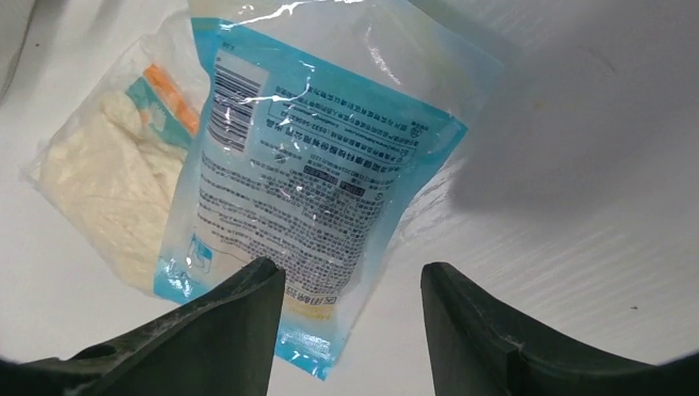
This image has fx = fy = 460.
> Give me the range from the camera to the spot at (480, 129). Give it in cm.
15.2
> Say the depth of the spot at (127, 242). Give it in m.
0.218
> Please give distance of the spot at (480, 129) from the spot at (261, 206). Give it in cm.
8.4
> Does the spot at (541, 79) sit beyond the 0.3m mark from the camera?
no
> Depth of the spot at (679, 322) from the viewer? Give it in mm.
163
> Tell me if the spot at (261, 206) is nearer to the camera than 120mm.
no
